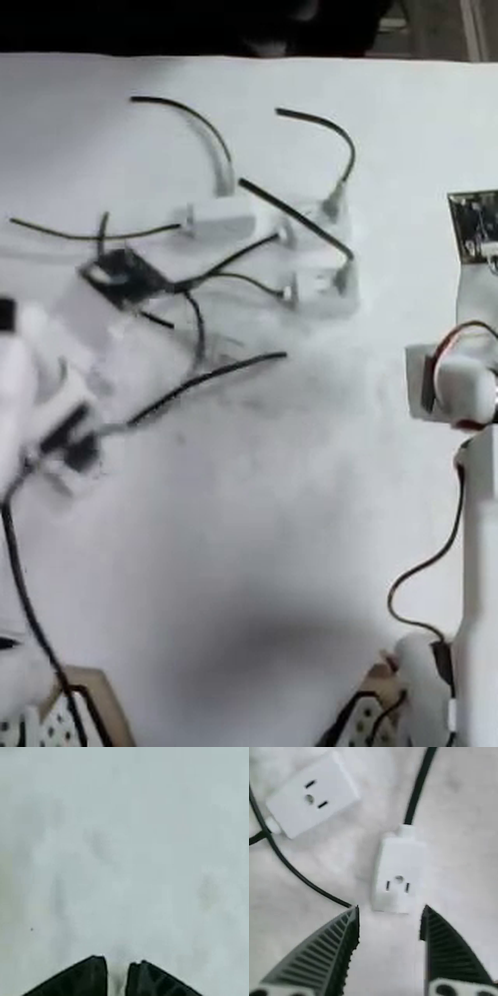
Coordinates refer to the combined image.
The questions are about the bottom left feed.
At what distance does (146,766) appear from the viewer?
218 millimetres

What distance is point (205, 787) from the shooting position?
218 millimetres

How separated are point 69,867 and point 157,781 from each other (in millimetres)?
47

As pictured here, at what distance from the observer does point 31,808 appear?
21.5 centimetres

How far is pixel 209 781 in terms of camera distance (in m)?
0.22

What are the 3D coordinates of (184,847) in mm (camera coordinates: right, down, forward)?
(23, -9, 216)

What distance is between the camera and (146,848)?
8.46 inches

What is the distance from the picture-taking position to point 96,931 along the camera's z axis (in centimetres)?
21.1

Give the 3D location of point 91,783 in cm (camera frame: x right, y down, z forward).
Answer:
(-1.3, -3.3, 21.7)

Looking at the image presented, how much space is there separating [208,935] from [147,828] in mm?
47

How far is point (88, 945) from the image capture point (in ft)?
0.69

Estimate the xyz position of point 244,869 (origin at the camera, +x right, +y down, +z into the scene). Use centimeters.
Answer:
(4.6, -0.1, 21.5)

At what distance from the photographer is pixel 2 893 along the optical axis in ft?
0.69

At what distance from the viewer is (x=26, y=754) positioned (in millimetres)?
217
